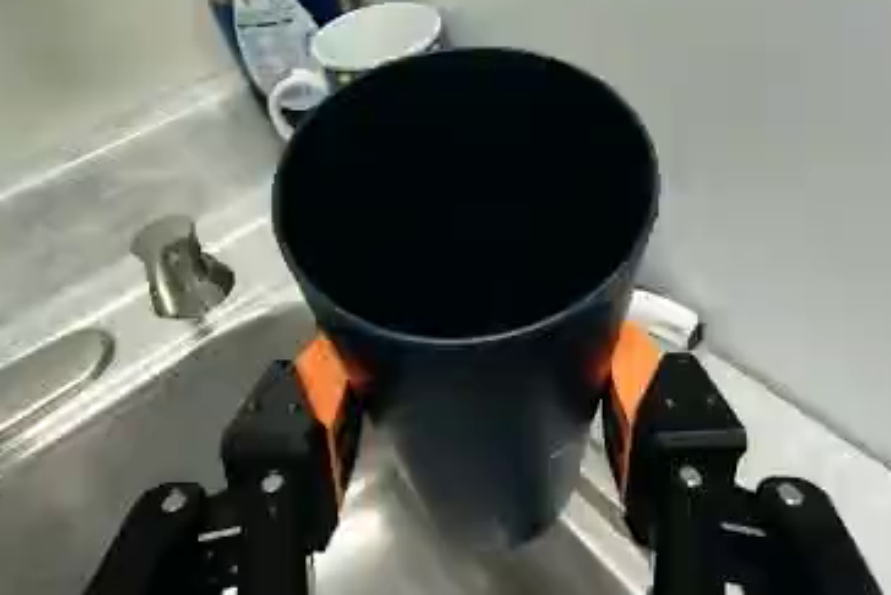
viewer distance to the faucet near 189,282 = 0.419 m.
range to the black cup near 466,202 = 0.180 m.
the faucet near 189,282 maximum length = 0.073 m.
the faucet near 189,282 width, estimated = 0.044 m.
